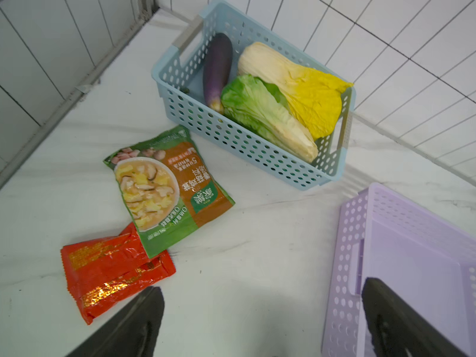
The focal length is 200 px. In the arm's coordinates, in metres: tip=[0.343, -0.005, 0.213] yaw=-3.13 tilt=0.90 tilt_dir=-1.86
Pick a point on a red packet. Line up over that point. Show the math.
Red packet: at (110, 272)
Going straight down, the gripper lands at: (200, 274)
Error right in the image ≈ -0.100 m
Error up in the image ≈ 0.005 m
Image right, in the arm's axes = (cos(yaw), sin(yaw)) = (cos(-3.13), sin(-3.13)) = (-1.000, -0.012)
Image up, in the arm's axes = (-sin(yaw), cos(yaw)) = (0.012, -1.000)
Move = error right × image right + error up × image up = -0.100 × (-1.000, -0.012) + 0.005 × (0.012, -1.000) = (0.100, -0.004) m
New position = tip + move = (0.343, -0.005) + (0.100, -0.004) = (0.443, -0.009) m
Length of the move = √(0.100² + (-0.004)²) = 0.100 m
Lined up already (within 0.02 m)? 0.100 ≥ 0.02, so no
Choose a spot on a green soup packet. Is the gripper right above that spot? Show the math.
Green soup packet: at (169, 188)
Going straight down, the gripper lands at: (200, 274)
Error right in the image ≈ -0.052 m
Error up in the image ≈ 0.103 m
Image right, in the arm's axes = (cos(yaw), sin(yaw)) = (cos(-3.13), sin(-3.13)) = (-1.000, -0.012)
Image up, in the arm's axes = (-sin(yaw), cos(yaw)) = (0.012, -1.000)
Move = error right × image right + error up × image up = -0.052 × (-1.000, -0.012) + 0.103 × (0.012, -1.000) = (0.053, -0.102) m
New position = tip + move = (0.343, -0.005) + (0.053, -0.102) = (0.396, -0.107) m
Length of the move = √(0.053² + (-0.102)²) = 0.115 m
Lined up (within 0.02 m)? 0.115 ≥ 0.02, so no
